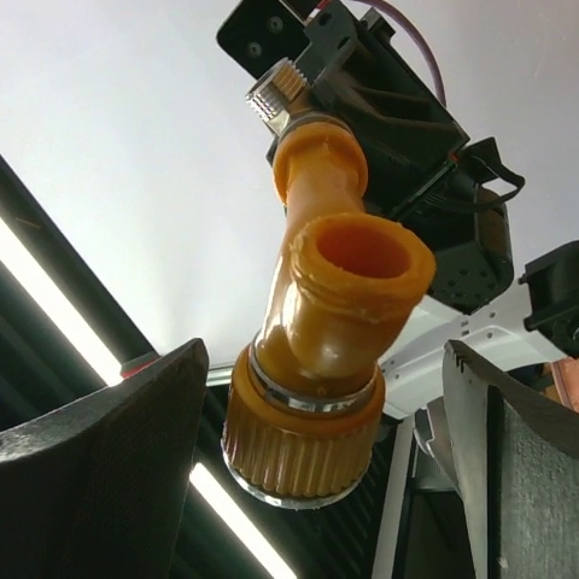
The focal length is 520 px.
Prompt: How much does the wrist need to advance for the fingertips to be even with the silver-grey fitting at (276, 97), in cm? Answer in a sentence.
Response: Ignoring sideways offset, the silver-grey fitting at (276, 97) is ahead of the fingertips along the gripper's axis by 7.9 cm.

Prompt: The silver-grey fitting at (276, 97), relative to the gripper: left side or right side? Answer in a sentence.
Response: Measured against the claw, the silver-grey fitting at (276, 97) lies left.

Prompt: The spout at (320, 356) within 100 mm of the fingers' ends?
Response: Yes.

